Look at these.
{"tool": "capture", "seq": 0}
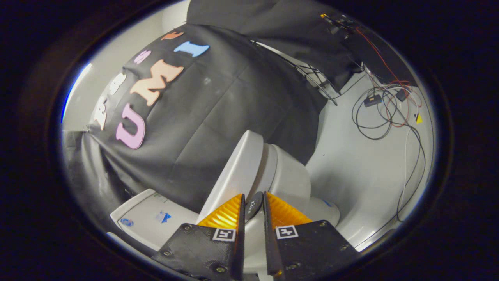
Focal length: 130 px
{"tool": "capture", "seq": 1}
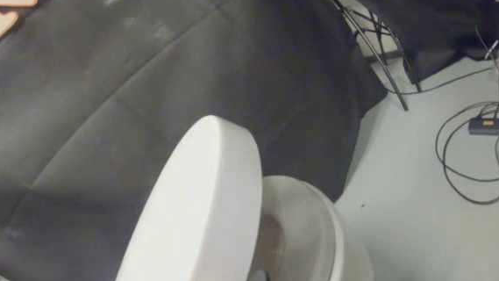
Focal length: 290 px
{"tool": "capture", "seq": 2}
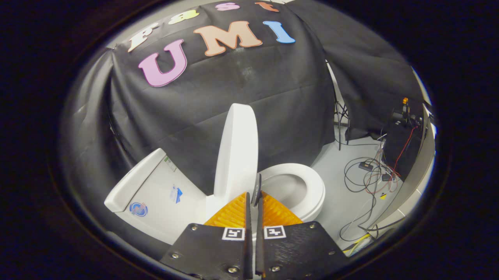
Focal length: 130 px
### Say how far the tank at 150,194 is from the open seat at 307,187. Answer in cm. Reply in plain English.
The estimated distance from the open seat at 307,187 to the tank at 150,194 is 47.5 cm.

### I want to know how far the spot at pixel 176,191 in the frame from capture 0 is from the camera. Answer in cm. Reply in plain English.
Judging by eye, the spot at pixel 176,191 in the frame from capture 0 is 72.1 cm from the camera.

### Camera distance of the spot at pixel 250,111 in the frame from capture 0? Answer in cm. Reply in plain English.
Seen from the camera, the spot at pixel 250,111 in the frame from capture 0 lies at a depth of 71.3 cm.

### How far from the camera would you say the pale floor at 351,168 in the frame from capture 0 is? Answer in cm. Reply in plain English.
From where the picture was taken, the pale floor at 351,168 in the frame from capture 0 is about 40.8 cm away.

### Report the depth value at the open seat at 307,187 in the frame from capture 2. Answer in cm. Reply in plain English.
From the lens, the open seat at 307,187 in the frame from capture 2 is about 38.3 cm away.

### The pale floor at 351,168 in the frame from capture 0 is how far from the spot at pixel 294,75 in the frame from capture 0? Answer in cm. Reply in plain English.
The Euclidean distance from the spot at pixel 294,75 in the frame from capture 0 to the pale floor at 351,168 in the frame from capture 0 measures 83.4 cm.

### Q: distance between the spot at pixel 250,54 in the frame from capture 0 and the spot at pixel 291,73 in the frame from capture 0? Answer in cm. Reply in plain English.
distance from the spot at pixel 250,54 in the frame from capture 0 to the spot at pixel 291,73 in the frame from capture 0 is roughly 34.3 cm

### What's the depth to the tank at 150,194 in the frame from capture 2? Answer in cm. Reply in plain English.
The depth of the tank at 150,194 in the frame from capture 2 is 21.9 cm.

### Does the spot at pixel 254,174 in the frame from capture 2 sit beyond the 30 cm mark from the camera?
No.

